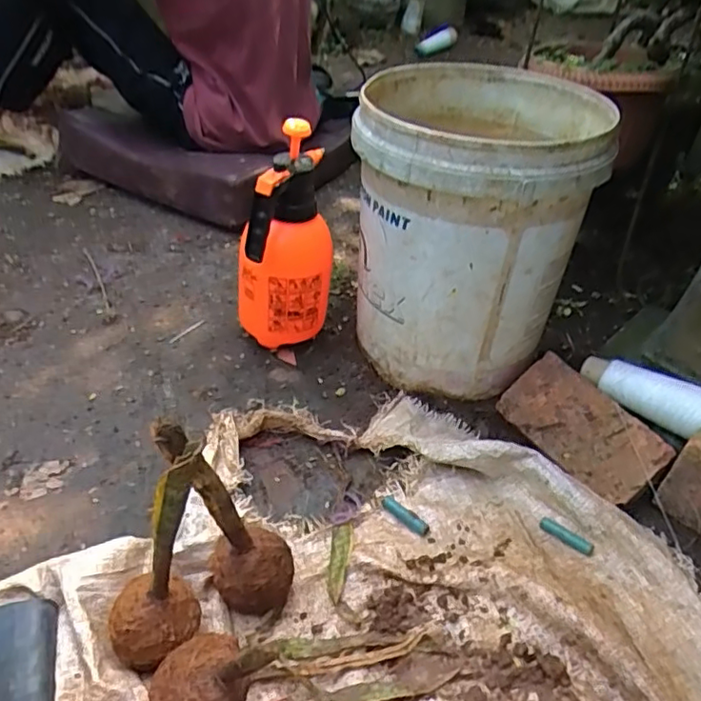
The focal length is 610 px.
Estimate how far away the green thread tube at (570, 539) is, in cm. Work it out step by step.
Edge pixels: (540, 520), (593, 552)
Actual size ≈ 6.8 cm
Size in the image = sqrt((593 - 540)^2 + (552 - 520)^2) = 62 px
Depth = focal length * actual size / size in the image = 610 * 6.8 / 62 = 66.9 cm
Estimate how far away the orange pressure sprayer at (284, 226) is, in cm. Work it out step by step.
Edge pixels: (302, 118), (285, 362)
Actual size ≈ 33.3 cm
Size in the image = sqrt((302 - 285)^2 + (362 - 118)^2) = 245 px
Depth = focal length * actual size / size in the image = 610 * 33.3 / 245 = 82.9 cm
